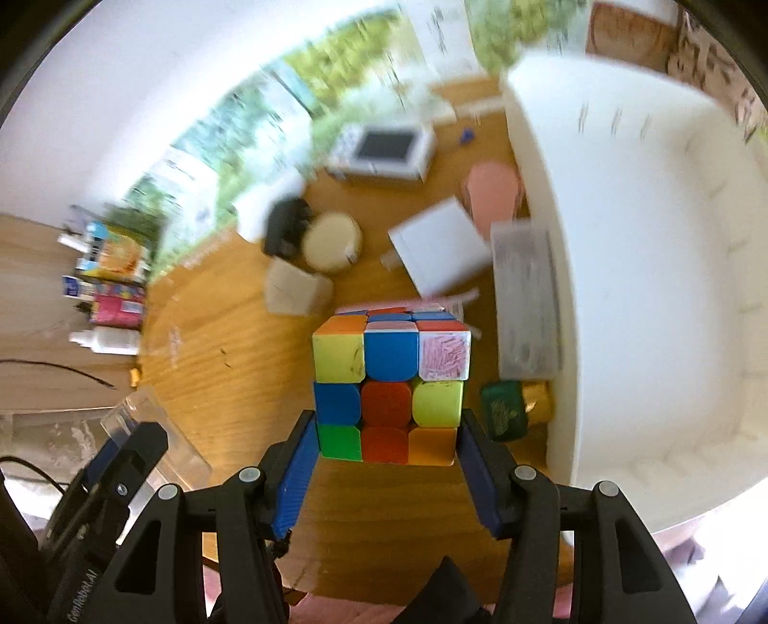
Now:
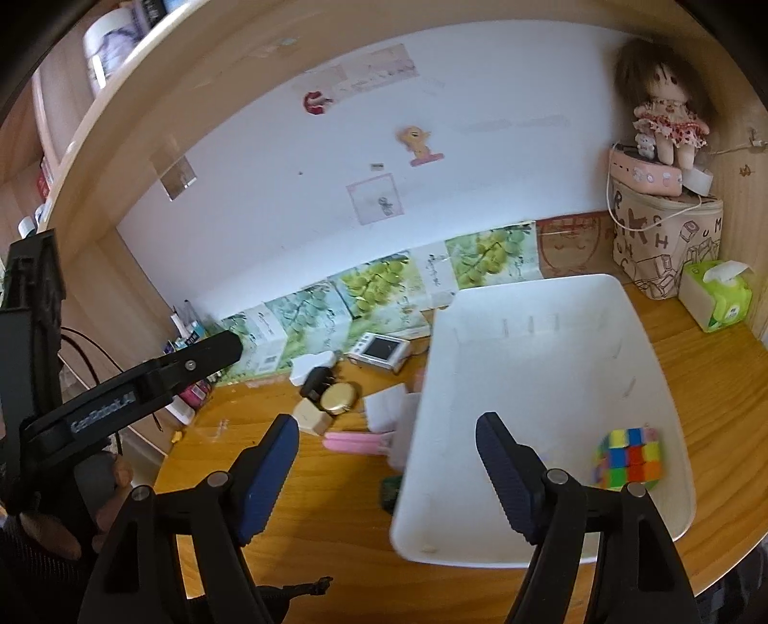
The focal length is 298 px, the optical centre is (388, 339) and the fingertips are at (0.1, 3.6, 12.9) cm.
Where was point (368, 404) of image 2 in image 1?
[400, 246]
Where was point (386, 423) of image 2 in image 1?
[451, 277]
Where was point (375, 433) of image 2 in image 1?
[431, 297]
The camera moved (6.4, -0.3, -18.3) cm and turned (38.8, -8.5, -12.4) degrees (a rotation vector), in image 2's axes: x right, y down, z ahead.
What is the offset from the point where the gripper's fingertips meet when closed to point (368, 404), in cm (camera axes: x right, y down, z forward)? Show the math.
Same point in image 1: (400, 246)
Lens distortion: small
Corrected for the turn = (400, 246) rotated by (-38.8, 8.5, 12.4) degrees = (445, 466)
Parallax in x = 445 - 368 = 77 px
Pixels from centre = 445 - 388 = 57 px
Depth = (focal length × move right - pixels from centre × move ahead) / parallax = (298 × 6.4 - 57 × (-18.3)) / 77 = (1907.2 - (-1043.1)) / 77 = 2950.3 / 77 = 38.3 cm
Right of the camera = (x - centre x) × depth / focal length = (368 - 388) × 38.3 / 298 = -2.6 cm
Down from the camera = (y - centre y) × depth / focal length = (404 - 339) × 38.3 / 298 = 8.4 cm
Offset = (right, down, depth) - fingertips = (-2.6, 8.4, 38.3) - (0.1, 3.6, 12.9) = (-2.7, 4.8, 25.4) cm
Is that point where the fingertips would close? no
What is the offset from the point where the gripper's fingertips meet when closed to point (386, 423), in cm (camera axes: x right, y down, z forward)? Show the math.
Same point in image 1: (451, 277)
Lens distortion: small
Corrected for the turn = (451, 277) rotated by (-38.8, 8.5, 12.4) degrees = (500, 517)
Parallax in x = 500 - 386 = 114 px
Pixels from centre = 500 - 388 = 112 px
Depth = (focal length × move right - pixels from centre × move ahead) / parallax = (298 × 6.4 - 112 × (-18.3)) / 114 = (1907.2 - (-2049.6)) / 114 = 3956.8 / 114 = 34.7 cm
Right of the camera ≈ -0.2 cm
Down from the camera ≈ 10.1 cm
Offset = (right, down, depth) - fingertips = (-0.2, 10.1, 34.7) - (0.1, 3.6, 12.9) = (-0.3, 6.5, 21.8) cm
Is that point where the fingertips would close? no
